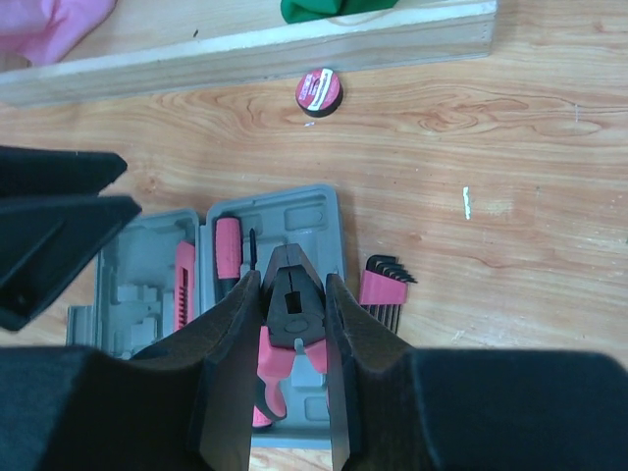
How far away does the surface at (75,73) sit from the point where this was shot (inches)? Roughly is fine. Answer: It's about 16 in away.
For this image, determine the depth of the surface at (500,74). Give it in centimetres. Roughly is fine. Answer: 31 cm.
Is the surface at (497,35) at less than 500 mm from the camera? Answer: yes
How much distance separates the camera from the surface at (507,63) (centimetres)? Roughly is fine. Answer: I'd say 31 cm.
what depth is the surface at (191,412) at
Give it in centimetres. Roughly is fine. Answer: The depth is 6 cm.
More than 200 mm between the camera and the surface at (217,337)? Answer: no
